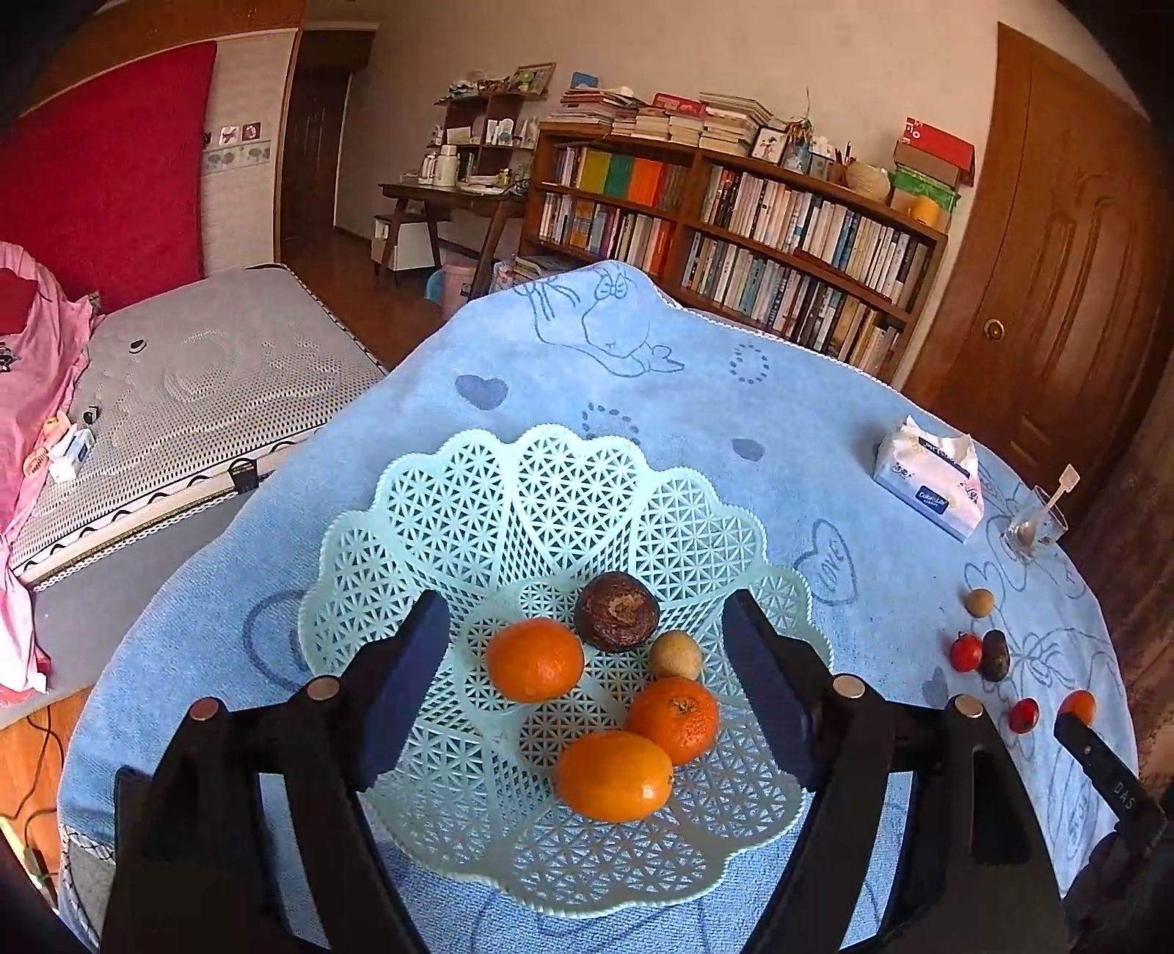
When the tissue pack located at (923, 468) and the small yellow fruit located at (674, 654) are compared by distance to the camera, the closer is the small yellow fruit.
Relative to the camera, the dark brown fruit located at (617, 614) sits at a depth of 7.8 inches.
From the image, the width of the dark brown fruit located at (617, 614) is estimated at 1.5 inches.
